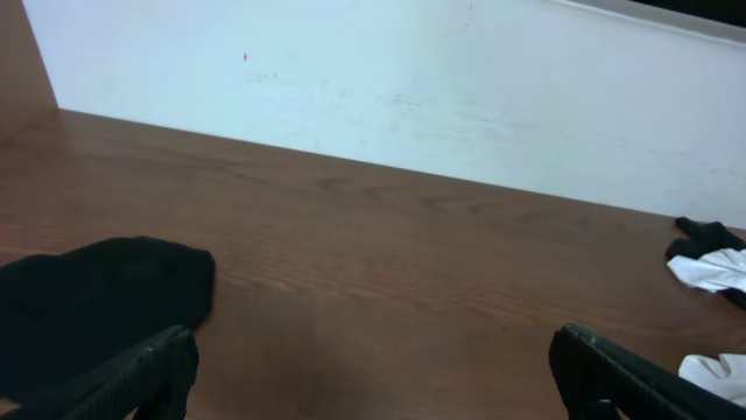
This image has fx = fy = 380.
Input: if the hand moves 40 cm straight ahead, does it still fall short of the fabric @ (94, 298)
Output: No.
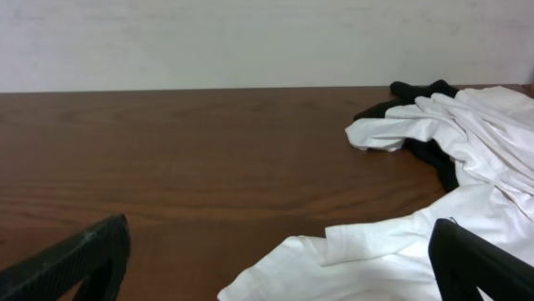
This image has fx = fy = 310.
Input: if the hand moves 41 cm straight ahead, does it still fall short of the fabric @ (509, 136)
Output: No.
